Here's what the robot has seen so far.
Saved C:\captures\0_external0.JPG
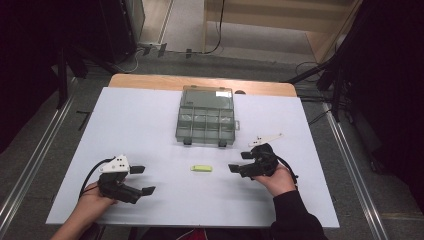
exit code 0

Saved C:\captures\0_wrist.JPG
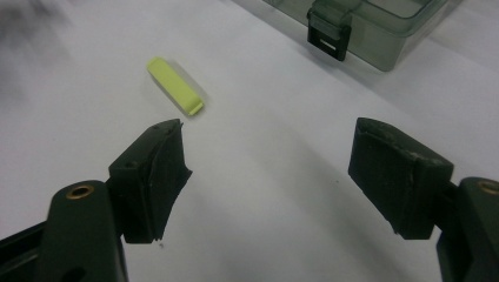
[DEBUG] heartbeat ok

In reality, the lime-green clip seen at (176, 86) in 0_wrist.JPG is 14 millimetres wide.
